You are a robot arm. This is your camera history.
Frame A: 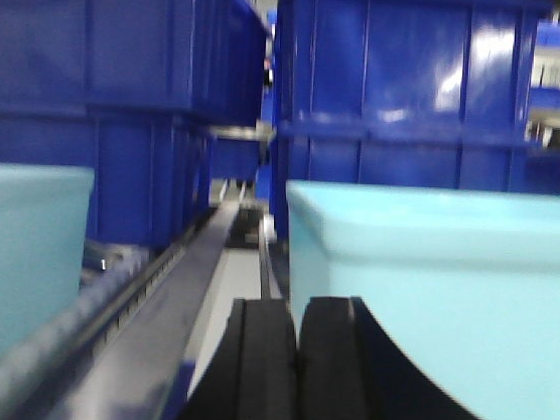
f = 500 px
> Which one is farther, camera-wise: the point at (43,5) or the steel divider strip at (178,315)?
the point at (43,5)
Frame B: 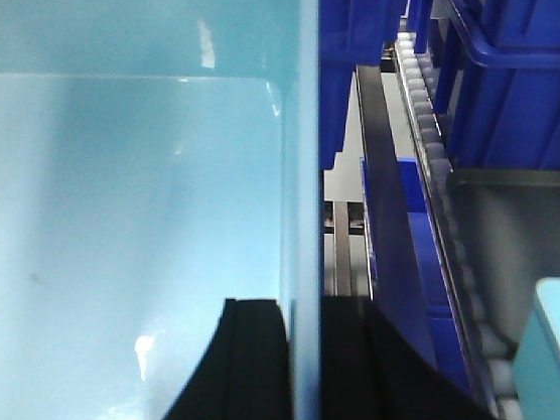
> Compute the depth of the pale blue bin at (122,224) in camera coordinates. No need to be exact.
21 centimeters
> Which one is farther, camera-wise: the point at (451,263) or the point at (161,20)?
the point at (451,263)
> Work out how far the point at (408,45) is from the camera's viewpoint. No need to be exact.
89 centimeters
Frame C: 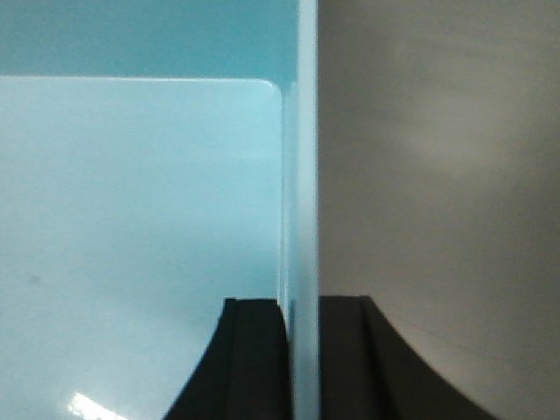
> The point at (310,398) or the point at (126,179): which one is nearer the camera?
the point at (310,398)
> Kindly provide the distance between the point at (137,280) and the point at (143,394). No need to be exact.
5 centimeters
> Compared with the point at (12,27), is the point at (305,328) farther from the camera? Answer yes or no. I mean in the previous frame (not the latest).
no
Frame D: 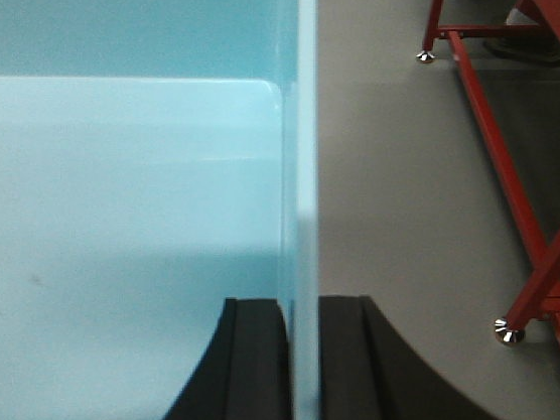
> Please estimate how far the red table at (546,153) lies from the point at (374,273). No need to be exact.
79 centimeters
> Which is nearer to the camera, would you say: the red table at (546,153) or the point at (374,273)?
the point at (374,273)
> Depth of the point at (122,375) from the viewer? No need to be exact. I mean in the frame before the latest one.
21 centimeters
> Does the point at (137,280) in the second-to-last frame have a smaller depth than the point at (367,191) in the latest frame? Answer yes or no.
yes
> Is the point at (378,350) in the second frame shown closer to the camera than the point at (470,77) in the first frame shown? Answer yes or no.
yes
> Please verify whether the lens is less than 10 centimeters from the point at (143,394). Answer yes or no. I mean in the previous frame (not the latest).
no
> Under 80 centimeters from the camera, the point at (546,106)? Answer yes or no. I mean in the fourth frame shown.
no
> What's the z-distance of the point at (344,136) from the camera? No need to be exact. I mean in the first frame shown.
62 centimeters
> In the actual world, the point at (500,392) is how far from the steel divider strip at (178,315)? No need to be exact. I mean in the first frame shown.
20 centimeters
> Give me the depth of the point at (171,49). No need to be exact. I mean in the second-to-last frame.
22 centimeters
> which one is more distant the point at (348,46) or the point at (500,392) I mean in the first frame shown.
the point at (348,46)
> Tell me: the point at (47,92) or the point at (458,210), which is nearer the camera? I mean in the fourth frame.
the point at (47,92)
